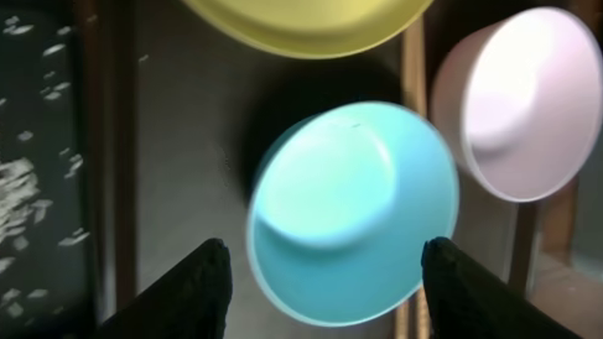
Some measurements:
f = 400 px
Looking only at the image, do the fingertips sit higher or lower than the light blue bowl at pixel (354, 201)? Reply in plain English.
The fingertips are lower in the image.
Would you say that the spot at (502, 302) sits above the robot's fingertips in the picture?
No.
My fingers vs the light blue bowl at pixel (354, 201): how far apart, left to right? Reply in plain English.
To line the gripper up with the light blue bowl, it needs to move 2.0cm right.
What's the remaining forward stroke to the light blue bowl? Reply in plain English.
The forward distance from the fingertips along the approach axis to the light blue bowl is 13.6cm.
